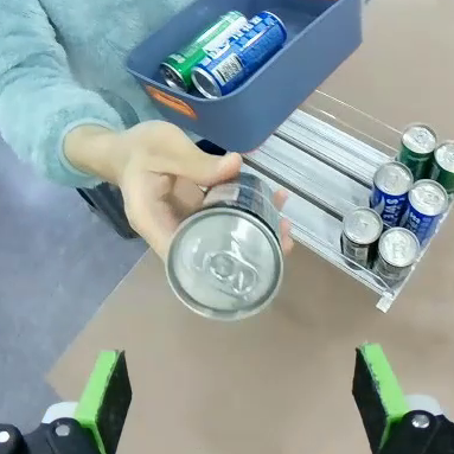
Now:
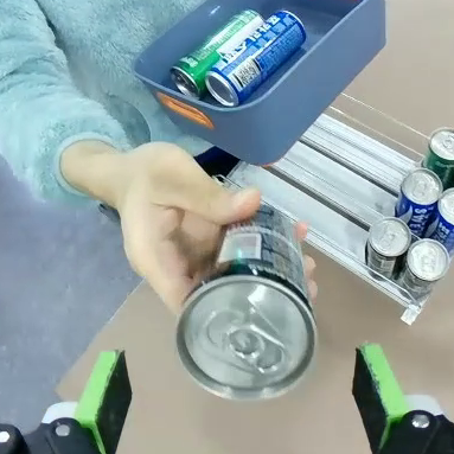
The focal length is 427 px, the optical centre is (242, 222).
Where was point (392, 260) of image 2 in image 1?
[365, 247]
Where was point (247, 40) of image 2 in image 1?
[230, 39]
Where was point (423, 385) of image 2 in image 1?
[399, 370]
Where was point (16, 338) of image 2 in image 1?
[8, 335]
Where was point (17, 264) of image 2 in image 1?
[9, 263]
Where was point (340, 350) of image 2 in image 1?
[318, 336]
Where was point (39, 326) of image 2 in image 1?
[31, 323]
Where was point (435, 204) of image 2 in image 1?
[406, 194]
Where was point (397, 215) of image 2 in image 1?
[371, 206]
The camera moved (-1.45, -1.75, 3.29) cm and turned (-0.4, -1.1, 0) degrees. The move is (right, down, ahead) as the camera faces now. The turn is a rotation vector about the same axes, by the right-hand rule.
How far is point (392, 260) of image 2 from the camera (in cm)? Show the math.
Match in image 1: (365, 247)
Lens distortion: too large to triangulate
Depth by eye ≈ 50.0 cm
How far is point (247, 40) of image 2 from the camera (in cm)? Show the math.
Match in image 1: (230, 39)
Lens distortion: too large to triangulate
Depth by eye ≈ 46.6 cm
